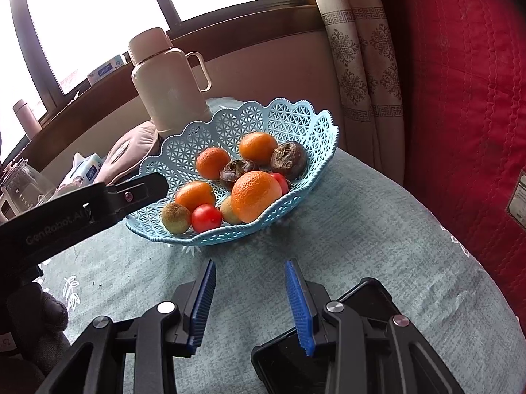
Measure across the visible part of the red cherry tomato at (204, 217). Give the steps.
Physical size ≈ 2.7 cm
Edges: (191, 222), (220, 212)
Apparent size = √((220 − 191)² + (222 − 212)²) = 31 px
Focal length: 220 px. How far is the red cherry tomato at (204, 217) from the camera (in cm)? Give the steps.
Depth = focal length × physical size / apparent size = 220 × 2.7 / 31 = 19.2 cm
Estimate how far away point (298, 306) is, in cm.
8.7
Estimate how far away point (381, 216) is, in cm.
14.7
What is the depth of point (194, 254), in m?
0.194
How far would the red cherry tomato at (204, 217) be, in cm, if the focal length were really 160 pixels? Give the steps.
Depth = focal length × physical size / apparent size = 160 × 2.7 / 31 = 13.9 cm
